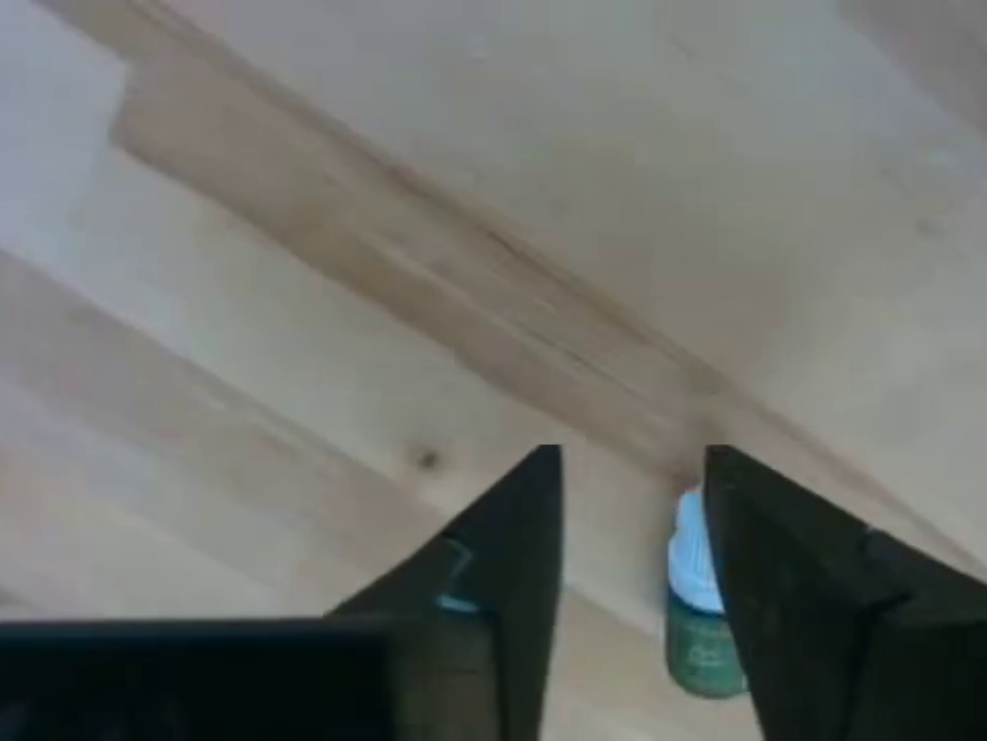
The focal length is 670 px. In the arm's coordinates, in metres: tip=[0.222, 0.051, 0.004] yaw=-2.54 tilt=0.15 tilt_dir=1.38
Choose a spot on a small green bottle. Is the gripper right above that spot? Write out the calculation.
Small green bottle: pixel (700, 616)
Spot straight below the gripper: (650, 425)
Gap right in the picture ≈ 0.010 m
Gap up in the picture ≈ -0.028 m
Picture right, in the arm's axes = (cos(yaw), sin(yaw)) = (cos(-2.54), sin(-2.54)) = (-0.824, -0.566)
Picture up, in the arm's axes = (-sin(yaw), cos(yaw)) = (0.566, -0.824)
Move = gap right * picture right + gap up * picture up = 0.010 * (-0.824, -0.566) + (-0.028) * (0.566, -0.824) = (-0.024, 0.017) m
Target = tip + move = (0.222, 0.051) + (-0.024, 0.017) = (0.198, 0.068) m
Distance to move = sqrt((-0.024)^2 + 0.017^2) = 0.029 m
Lined up (within 0.02 m)? 0.029 >= 0.02, so no
